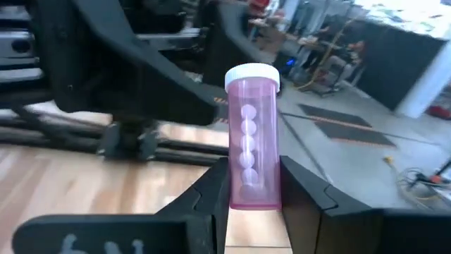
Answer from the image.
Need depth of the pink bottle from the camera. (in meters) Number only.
0.10

